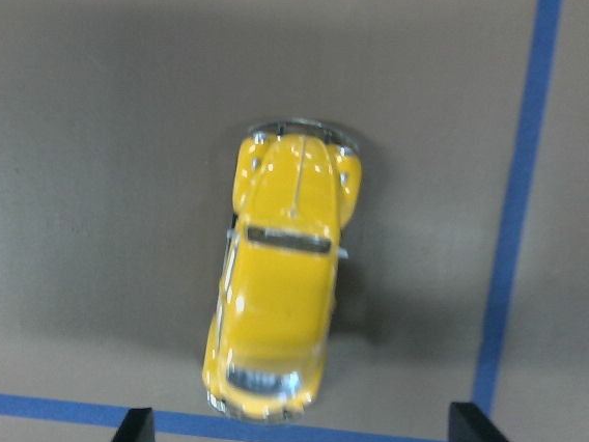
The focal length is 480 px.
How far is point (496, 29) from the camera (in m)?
0.210
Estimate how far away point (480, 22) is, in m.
0.210
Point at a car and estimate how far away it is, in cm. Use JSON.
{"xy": [297, 177], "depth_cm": 18.7}
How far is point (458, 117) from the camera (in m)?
0.215
